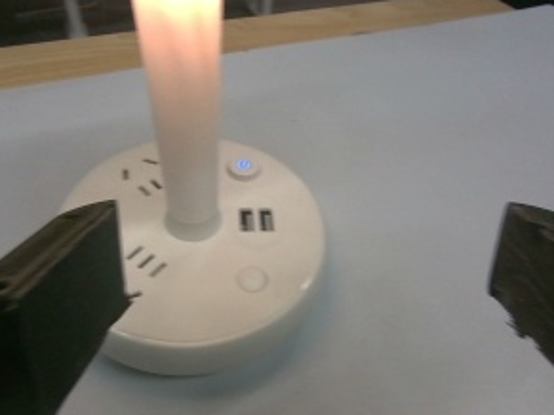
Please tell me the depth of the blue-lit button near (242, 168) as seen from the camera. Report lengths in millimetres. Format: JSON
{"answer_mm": 200}
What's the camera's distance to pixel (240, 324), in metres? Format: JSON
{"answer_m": 0.152}
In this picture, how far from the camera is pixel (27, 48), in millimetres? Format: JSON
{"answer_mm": 340}
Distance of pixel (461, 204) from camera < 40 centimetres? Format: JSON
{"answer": true}
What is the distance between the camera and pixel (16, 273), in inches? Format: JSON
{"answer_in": 2.5}
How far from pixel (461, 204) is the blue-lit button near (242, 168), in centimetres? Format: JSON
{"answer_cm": 13.5}
